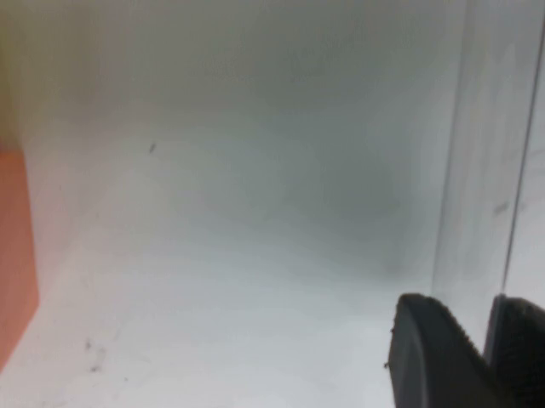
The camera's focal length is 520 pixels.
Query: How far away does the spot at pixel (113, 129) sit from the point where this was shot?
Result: About 0.133 m from the camera.
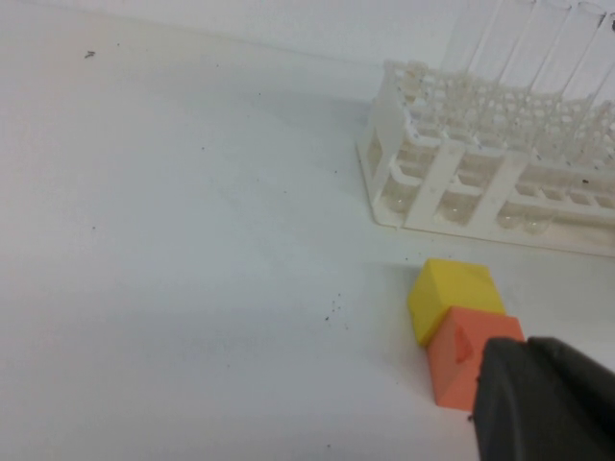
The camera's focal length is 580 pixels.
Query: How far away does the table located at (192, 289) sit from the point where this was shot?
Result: About 0.321 m from the camera.
